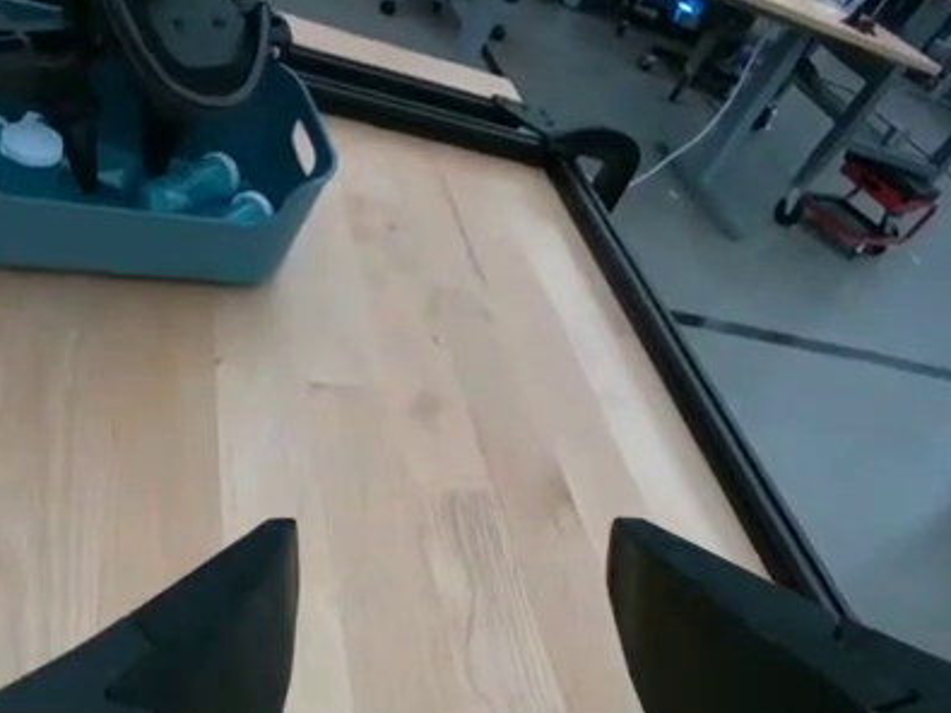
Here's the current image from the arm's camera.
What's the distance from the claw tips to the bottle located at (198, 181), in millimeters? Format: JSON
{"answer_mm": 387}

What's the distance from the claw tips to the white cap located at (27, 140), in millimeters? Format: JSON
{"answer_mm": 340}

